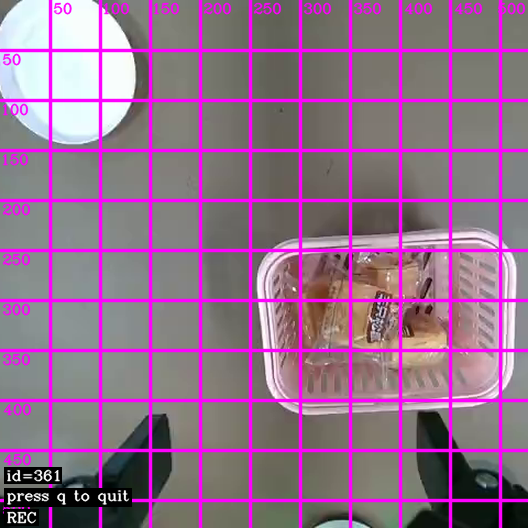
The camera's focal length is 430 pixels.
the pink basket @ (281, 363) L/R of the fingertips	left
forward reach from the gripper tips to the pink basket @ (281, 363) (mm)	324
